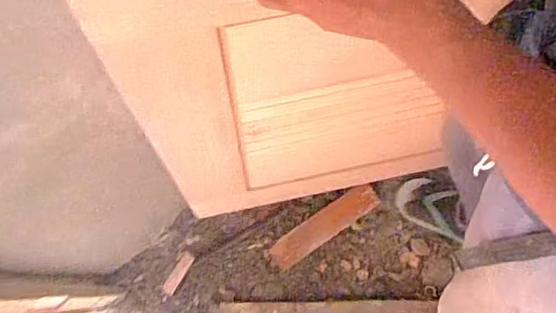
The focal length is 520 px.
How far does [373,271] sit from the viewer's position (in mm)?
1173

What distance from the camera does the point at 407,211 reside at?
3.950ft

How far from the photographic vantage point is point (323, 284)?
1.163 meters

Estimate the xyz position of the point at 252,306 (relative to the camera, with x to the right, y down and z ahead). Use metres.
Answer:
(-0.056, 0.331, 1.146)

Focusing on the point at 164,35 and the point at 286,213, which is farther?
the point at 286,213

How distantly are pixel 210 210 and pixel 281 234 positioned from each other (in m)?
0.208

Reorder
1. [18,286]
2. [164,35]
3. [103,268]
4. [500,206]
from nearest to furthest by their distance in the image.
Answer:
[164,35] < [500,206] < [18,286] < [103,268]

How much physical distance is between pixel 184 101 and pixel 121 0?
0.651ft

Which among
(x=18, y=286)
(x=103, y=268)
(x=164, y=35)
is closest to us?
(x=164, y=35)

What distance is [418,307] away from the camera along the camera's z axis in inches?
45.13

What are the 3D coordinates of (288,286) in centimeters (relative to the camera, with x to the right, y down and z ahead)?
(2.4, 28.8, 115.6)

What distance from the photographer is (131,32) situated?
0.467 m

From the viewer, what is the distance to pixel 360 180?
1.094m

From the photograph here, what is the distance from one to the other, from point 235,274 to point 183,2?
0.826 meters

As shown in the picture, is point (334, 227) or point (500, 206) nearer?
point (500, 206)

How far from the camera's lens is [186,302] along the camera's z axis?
45.35 inches

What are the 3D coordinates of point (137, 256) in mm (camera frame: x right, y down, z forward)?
(-311, 221, 1153)

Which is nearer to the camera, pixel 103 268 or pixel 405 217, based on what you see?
pixel 103 268

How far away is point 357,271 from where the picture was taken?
3.846ft

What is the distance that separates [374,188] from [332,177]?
201mm

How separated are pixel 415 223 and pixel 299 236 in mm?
267

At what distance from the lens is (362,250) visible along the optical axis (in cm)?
118.6

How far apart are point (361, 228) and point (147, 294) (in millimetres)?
501
